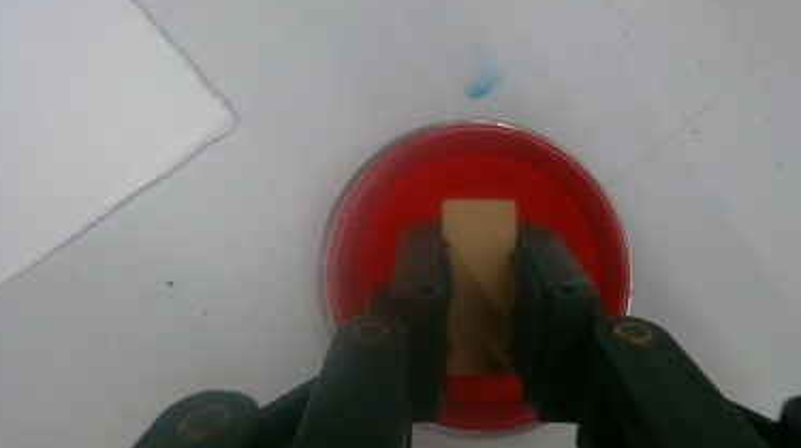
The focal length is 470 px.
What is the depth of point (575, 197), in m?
0.121
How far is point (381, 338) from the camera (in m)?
0.070
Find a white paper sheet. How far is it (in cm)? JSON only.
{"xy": [103, 107], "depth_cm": 12.1}
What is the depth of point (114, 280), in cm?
11.7
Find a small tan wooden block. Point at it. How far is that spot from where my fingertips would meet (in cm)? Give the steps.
Where the fingertips would meet: pixel (473, 274), depth: about 11.2 cm
Small tan wooden block: pixel (477, 220), depth: about 9.3 cm
Ahead = object depth - fingertip depth = 9.3 - 11.2 = -1.9 cm
Right of the fingertips: about -0.1 cm
Down from the fingertips: about -1.2 cm
Distance = sqrt(ahead^2 + right^2 + down^2) = sqrt((-1.9)^2 + (-0.1)^2 + (-1.2)^2) = 2.2 cm
